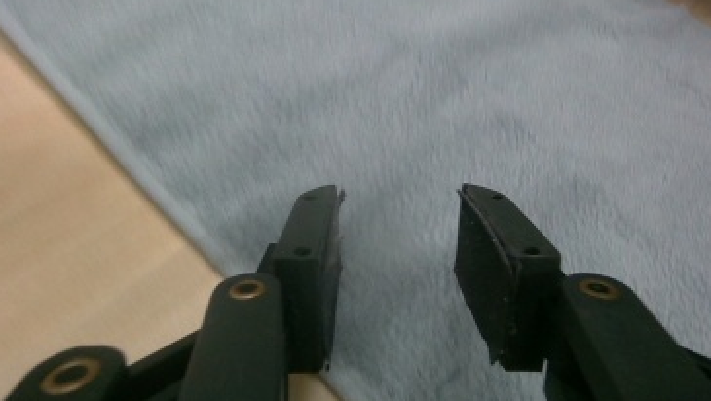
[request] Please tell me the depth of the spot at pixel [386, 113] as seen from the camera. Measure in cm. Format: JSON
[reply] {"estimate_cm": 16.2}
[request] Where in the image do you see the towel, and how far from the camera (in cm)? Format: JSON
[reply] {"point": [452, 86], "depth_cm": 18.2}
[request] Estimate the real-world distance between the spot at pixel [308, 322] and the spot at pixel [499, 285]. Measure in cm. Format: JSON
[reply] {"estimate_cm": 3.5}
